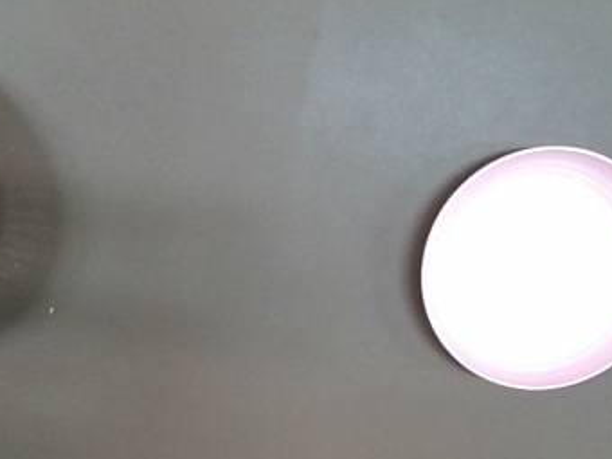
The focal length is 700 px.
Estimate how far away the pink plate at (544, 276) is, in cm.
56.9
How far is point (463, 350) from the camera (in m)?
0.57
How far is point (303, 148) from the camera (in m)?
0.56
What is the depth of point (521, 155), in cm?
53.8
